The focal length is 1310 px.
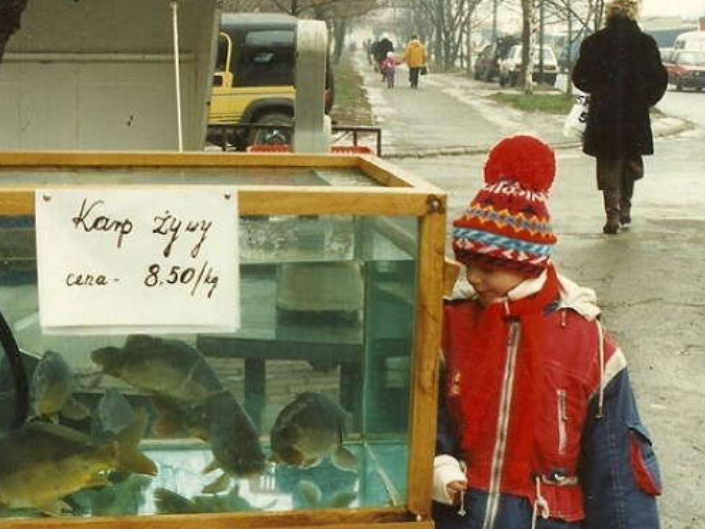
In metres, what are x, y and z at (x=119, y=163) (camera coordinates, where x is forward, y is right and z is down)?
(3.58, -0.64, -0.28)

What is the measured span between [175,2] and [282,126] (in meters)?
5.19

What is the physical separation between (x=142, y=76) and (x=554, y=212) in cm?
560

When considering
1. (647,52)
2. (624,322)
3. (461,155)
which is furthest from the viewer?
(461,155)

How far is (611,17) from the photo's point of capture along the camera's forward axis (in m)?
10.4

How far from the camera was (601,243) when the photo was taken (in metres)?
10.8

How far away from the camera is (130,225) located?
243 cm

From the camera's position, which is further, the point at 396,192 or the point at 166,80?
the point at 166,80

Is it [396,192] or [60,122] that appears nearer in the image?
[396,192]

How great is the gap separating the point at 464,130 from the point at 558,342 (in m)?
23.4

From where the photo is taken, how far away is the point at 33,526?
2517 millimetres

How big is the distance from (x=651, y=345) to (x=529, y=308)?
4.96 meters

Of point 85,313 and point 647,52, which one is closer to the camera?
point 85,313

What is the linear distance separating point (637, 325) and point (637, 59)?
3.17 m

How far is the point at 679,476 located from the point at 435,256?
10.6ft

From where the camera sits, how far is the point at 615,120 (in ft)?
33.5

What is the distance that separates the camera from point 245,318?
2625 millimetres

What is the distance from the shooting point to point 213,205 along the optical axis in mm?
2454

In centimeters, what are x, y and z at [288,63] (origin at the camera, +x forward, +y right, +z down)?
(1730, -85, -265)

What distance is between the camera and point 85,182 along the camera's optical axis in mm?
3337

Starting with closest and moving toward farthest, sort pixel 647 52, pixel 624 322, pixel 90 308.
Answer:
pixel 90 308
pixel 624 322
pixel 647 52

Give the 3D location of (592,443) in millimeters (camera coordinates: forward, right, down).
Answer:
(2724, 498, 372)

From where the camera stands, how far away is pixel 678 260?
10.1 metres
